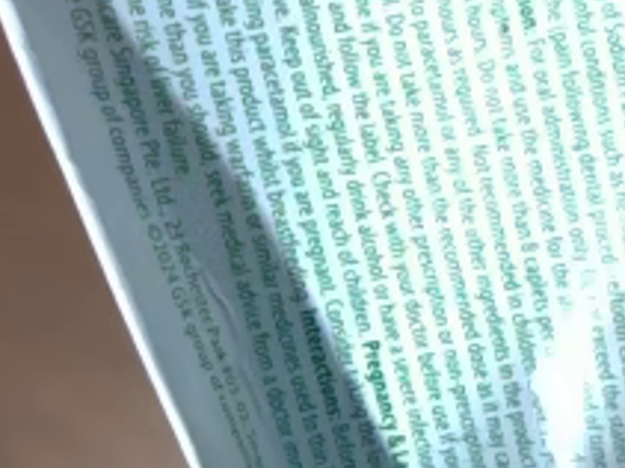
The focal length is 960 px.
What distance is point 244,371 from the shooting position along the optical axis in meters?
0.079

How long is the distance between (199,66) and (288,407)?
27mm

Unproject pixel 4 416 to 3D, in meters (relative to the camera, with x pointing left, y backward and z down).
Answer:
(0.053, -0.185, 0.033)

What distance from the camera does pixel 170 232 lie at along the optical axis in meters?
0.079

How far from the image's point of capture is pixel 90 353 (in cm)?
17.7

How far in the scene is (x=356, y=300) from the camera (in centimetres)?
7.7

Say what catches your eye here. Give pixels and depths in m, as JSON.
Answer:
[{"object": "Panadol carton", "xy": [448, 259], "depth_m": 0.075}]

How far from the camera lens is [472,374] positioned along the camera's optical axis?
75mm

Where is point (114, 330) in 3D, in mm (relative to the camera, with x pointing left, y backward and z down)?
(33, -175, 17)

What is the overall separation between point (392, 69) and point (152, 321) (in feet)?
0.090

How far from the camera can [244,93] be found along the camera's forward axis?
0.255 feet

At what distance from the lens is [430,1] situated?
75 millimetres

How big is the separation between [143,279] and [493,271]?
0.027 metres

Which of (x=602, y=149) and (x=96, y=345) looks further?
(x=96, y=345)

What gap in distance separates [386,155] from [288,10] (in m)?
0.013

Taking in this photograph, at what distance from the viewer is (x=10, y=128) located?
0.612 ft

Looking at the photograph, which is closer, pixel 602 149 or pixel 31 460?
pixel 602 149

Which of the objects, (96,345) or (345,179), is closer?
(345,179)
